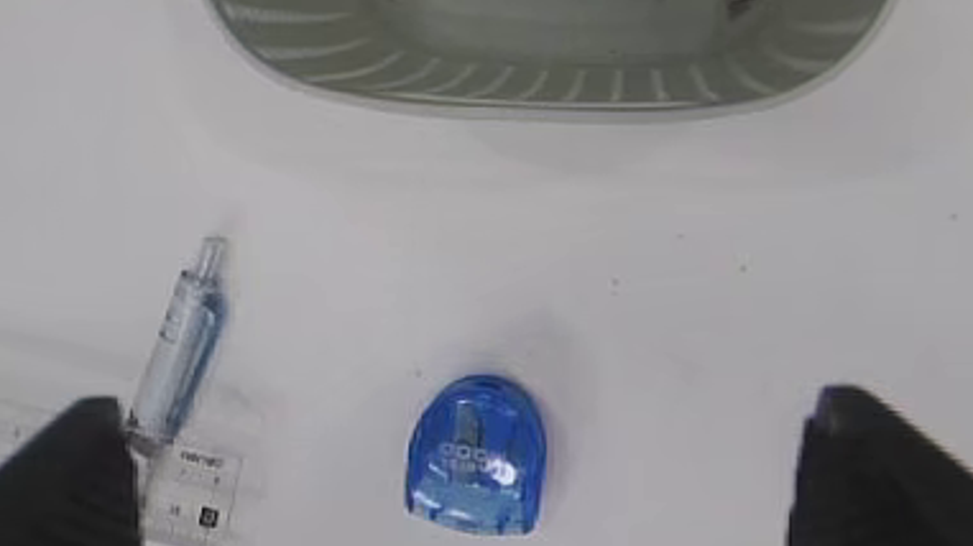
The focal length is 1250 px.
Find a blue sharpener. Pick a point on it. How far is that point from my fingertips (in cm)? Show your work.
Where the fingertips would meet: pixel (457, 428), depth ≈ 12.1 cm
Blue sharpener: pixel (478, 457), depth ≈ 33.2 cm
Forward = object depth - fingertip depth = 33.2 - 12.1 = 21.1 cm
Right of the fingertips ≈ 0.4 cm
Down from the fingertips ≈ 5.2 cm
Total distance = sqrt(forward^2 + right^2 + down^2) = sqrt(21.1^2 + 0.4^2 + 5.2^2) = 21.7 cm
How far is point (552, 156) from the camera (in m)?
0.347
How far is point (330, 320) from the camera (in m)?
0.358
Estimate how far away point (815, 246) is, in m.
0.337
